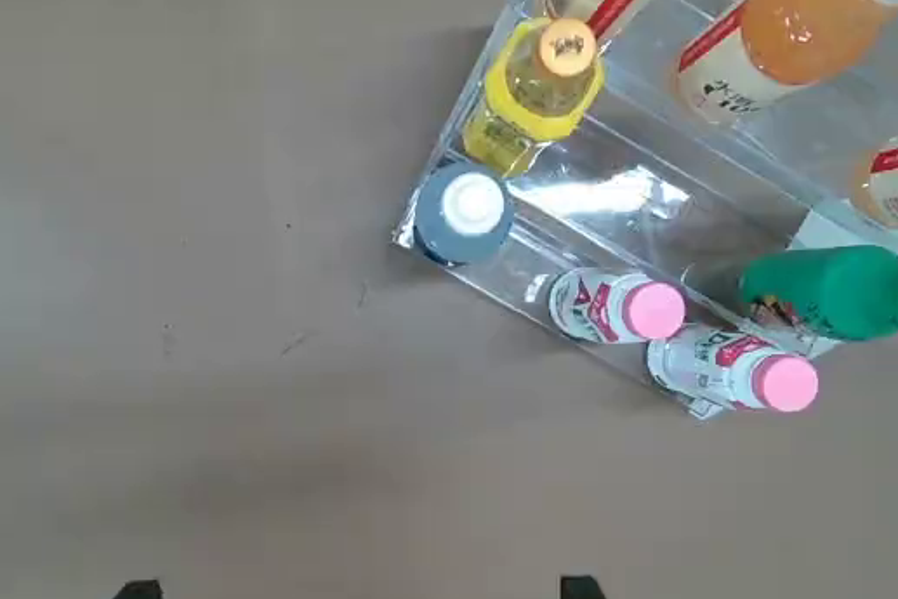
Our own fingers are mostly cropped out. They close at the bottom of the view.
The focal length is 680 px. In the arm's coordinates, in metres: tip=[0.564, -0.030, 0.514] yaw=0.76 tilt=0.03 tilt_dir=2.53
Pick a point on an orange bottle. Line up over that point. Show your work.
Orange bottle: pixel (792, 14)
Where the gripper would land: (402, 360)
Gap right in the picture ≈ 0.192 m
Gap up in the picture ≈ 0.197 m
Picture right, in the arm's axes = (cos(yaw), sin(yaw)) = (cos(0.76), sin(0.76)) = (0.725, 0.689)
Picture up, in the arm's axes = (-sin(yaw), cos(yaw)) = (-0.689, 0.725)
Move = gap right * picture right + gap up * picture up = 0.192 * (0.725, 0.689) + 0.197 * (-0.689, 0.725) = (0.003, 0.275) m
Goal = tip + move = (0.564, -0.030) + (0.003, 0.275) = (0.567, 0.245) m
Length of the move = sqrt(0.003^2 + 0.275^2) = 0.275 m
Lined up before the move (within 0.02 m)? 0.275 >= 0.02, so no
